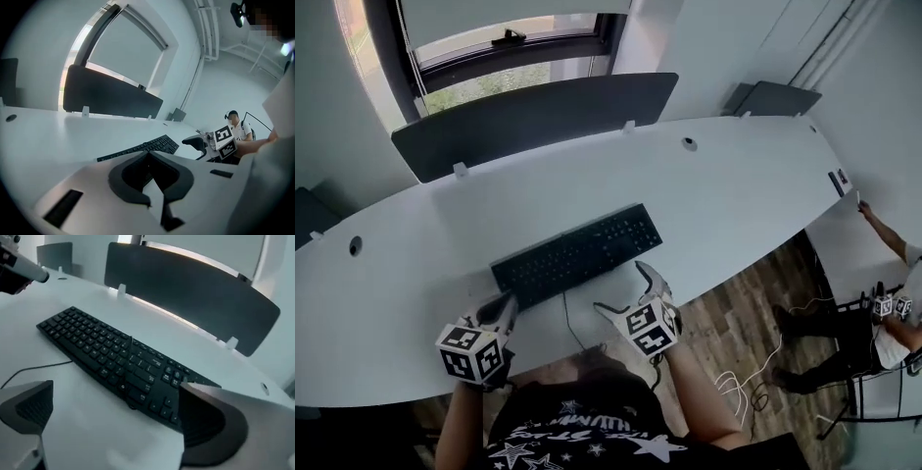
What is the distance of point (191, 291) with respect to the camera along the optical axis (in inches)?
14.98

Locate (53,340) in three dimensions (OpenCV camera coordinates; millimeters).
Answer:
(-188, -17, 172)

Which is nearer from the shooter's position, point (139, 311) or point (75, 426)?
point (75, 426)

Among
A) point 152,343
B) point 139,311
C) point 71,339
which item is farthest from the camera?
point 139,311

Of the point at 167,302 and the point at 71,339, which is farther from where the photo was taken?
the point at 167,302

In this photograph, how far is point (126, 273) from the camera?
41.7cm

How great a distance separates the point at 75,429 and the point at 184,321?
0.50 meters

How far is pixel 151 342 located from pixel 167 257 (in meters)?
0.33

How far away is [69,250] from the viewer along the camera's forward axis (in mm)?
406

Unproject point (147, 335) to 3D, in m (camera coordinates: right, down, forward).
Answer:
(0.001, -0.047, 0.320)

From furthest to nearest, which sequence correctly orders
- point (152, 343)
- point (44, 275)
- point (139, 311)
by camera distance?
point (139, 311)
point (152, 343)
point (44, 275)

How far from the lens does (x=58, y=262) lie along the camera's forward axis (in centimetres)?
47.7

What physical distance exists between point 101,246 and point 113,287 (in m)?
0.42

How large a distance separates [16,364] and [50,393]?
17.1 centimetres

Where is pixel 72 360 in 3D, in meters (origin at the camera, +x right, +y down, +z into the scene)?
(-0.134, 0.021, 0.174)

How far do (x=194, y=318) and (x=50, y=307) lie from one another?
54.0 centimetres

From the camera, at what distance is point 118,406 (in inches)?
6.49

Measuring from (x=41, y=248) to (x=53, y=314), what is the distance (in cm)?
107.0

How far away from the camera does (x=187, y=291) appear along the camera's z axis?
387 mm

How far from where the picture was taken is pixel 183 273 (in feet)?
1.15

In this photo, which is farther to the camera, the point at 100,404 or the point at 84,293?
the point at 84,293

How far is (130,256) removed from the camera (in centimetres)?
36.4

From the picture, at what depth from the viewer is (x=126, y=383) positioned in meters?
0.18
